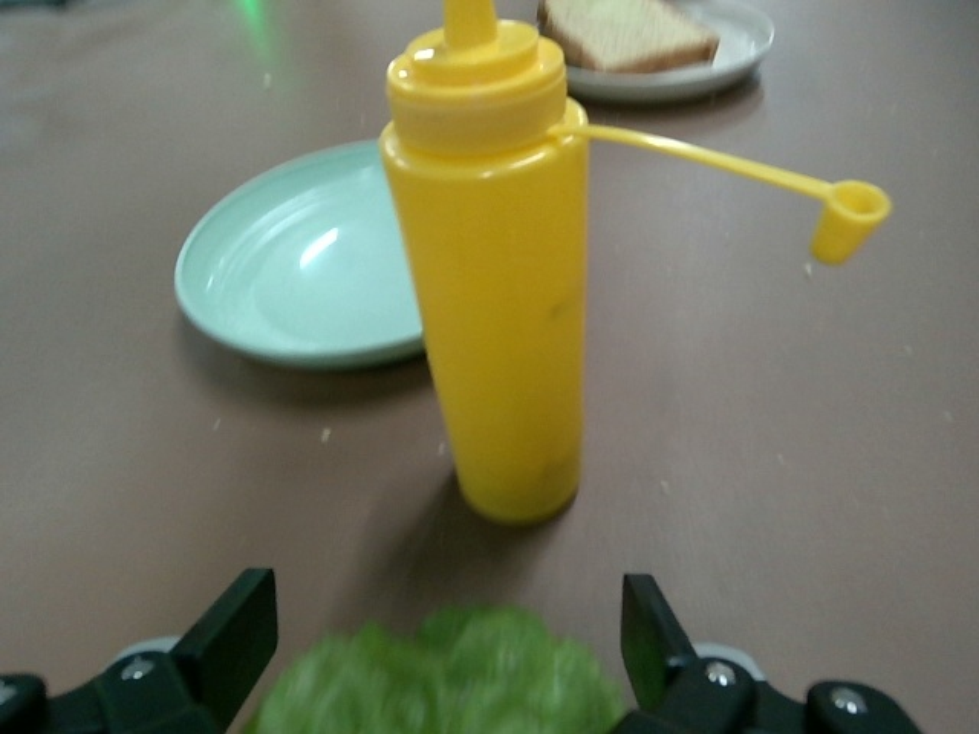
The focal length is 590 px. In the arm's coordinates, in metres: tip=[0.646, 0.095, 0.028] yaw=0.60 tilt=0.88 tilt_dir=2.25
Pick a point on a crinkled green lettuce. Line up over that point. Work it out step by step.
Crinkled green lettuce: pixel (481, 669)
Spot straight below the gripper: (467, 620)
Gap right in the image ≈ 0.004 m
Gap up in the image ≈ -0.015 m
Image right, in the arm's axes = (cos(yaw), sin(yaw)) = (cos(0.60), sin(0.60)) = (0.825, 0.565)
Image up, in the arm's axes = (-sin(yaw), cos(yaw)) = (-0.565, 0.825)
Move = gap right × image right + gap up × image up = 0.004 × (0.825, 0.565) + (-0.015) × (-0.565, 0.825) = (0.012, -0.010) m
Goal = tip + move = (0.646, 0.095) + (0.012, -0.010) = (0.658, 0.085) m
Length of the move = √(0.012² + (-0.010)²) = 0.016 m
Lined up to begin with (within 0.02 m)? 0.016 < 0.02, so yes
